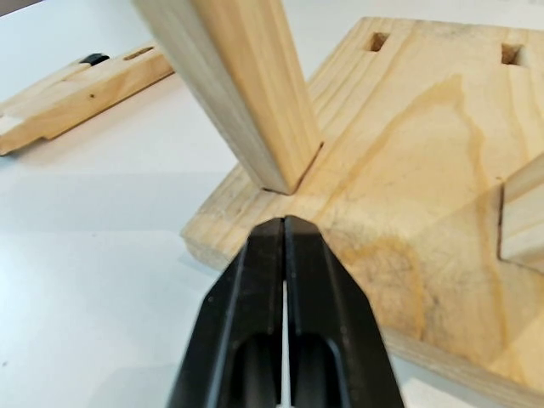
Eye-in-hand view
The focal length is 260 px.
<question>Depth reading at the spot at pixel (280, 195)? (in meters) A rough figure will do.</question>
<answer>0.12 metres</answer>
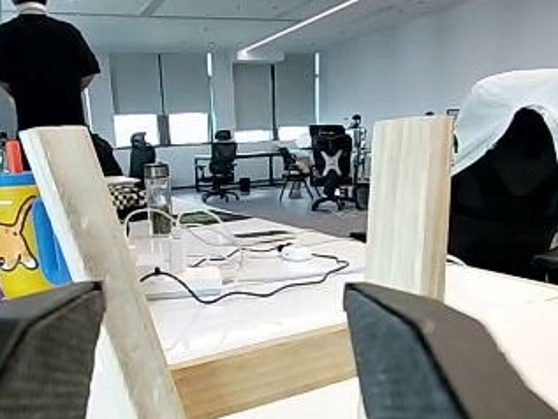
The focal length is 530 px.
<question>Depth reading at the spot at pixel (557, 90)? (in meters) A rough figure will do.</question>
<answer>1.64 metres</answer>
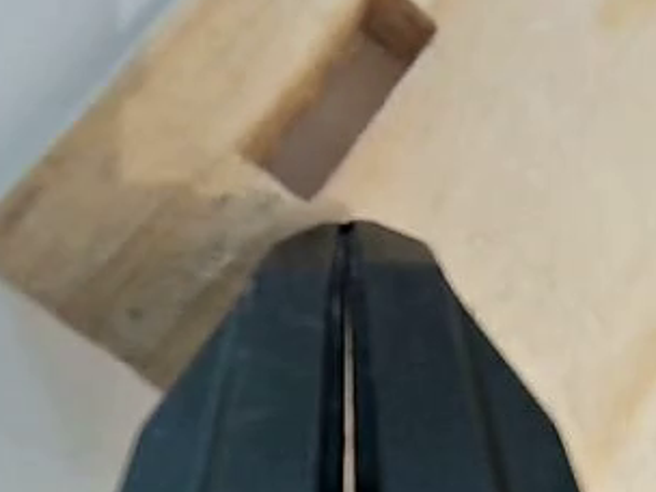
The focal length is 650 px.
<question>Depth reading at the spot at pixel (154, 137)? (in meters) A rough figure will do.</question>
<answer>0.09 metres</answer>
